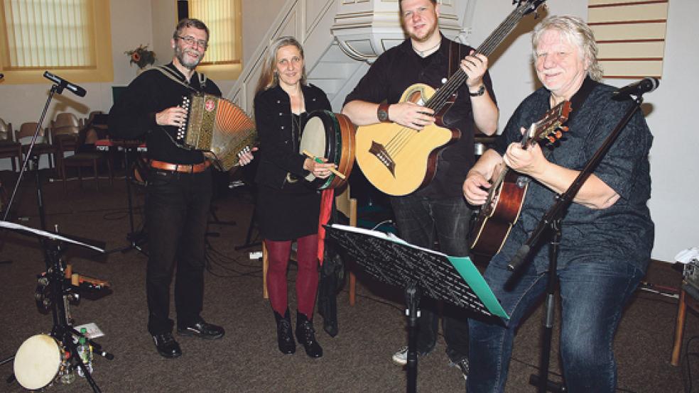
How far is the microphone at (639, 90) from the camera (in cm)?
175.7
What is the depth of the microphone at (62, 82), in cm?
377.3
